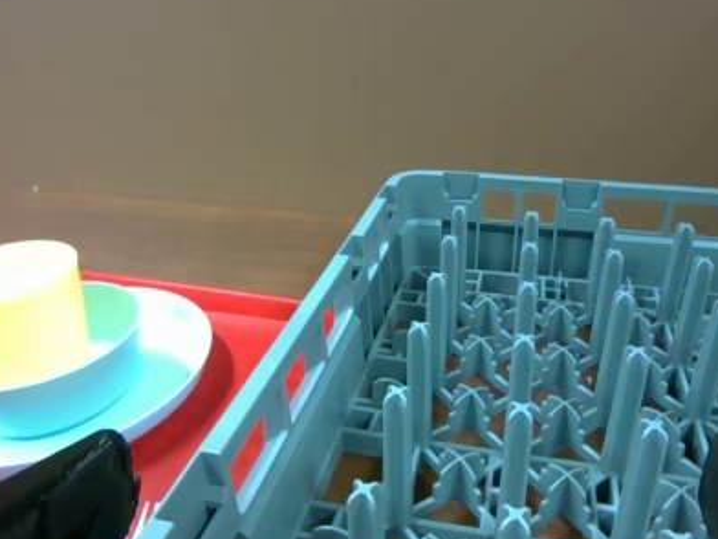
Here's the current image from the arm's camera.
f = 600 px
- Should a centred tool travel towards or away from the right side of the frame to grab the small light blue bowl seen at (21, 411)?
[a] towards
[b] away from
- b
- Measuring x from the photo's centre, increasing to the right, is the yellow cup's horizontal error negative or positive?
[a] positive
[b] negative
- b
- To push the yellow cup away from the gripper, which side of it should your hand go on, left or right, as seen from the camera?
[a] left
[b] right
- b
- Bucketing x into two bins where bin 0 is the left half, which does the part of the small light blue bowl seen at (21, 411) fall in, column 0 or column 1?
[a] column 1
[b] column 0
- b
